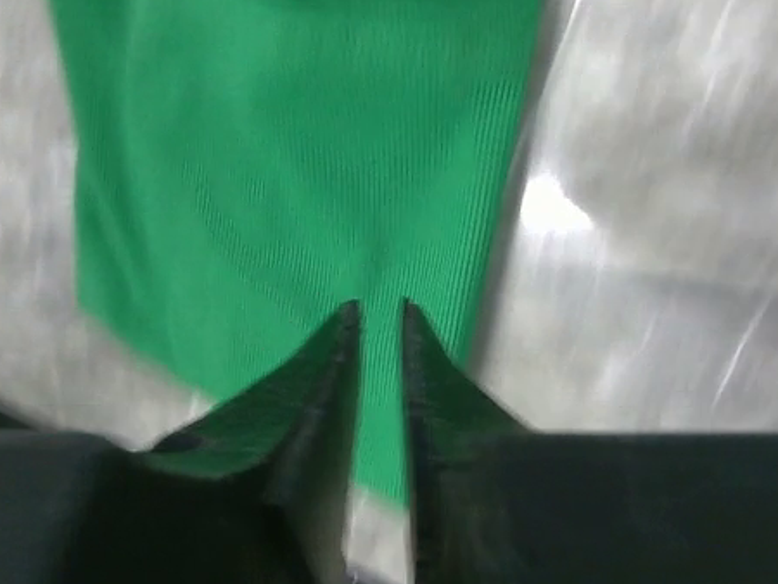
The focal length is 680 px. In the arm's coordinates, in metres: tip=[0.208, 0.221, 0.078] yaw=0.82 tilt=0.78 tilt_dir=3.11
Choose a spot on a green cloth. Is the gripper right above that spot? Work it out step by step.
Green cloth: pixel (294, 7)
Spot straight below the gripper: (500, 245)
Gap right in the picture ≈ -0.062 m
Gap up in the picture ≈ 0.067 m
Picture right, in the arm's axes = (cos(yaw), sin(yaw)) = (cos(0.82), sin(0.82)) = (0.682, 0.731)
Picture up, in the arm's axes = (-sin(yaw), cos(yaw)) = (-0.731, 0.682)
Move = gap right · picture right + gap up · picture up = -0.062 · (0.682, 0.731) + 0.067 · (-0.731, 0.682) = (-0.091, 0.000) m
New position = tip + move = (0.208, 0.221) + (-0.091, 0.000) = (0.117, 0.221) m
Distance to move = √((-0.091)² + 0.000²) = 0.091 m
Lined up (within 0.02 m)? 0.091 ≥ 0.02, so no
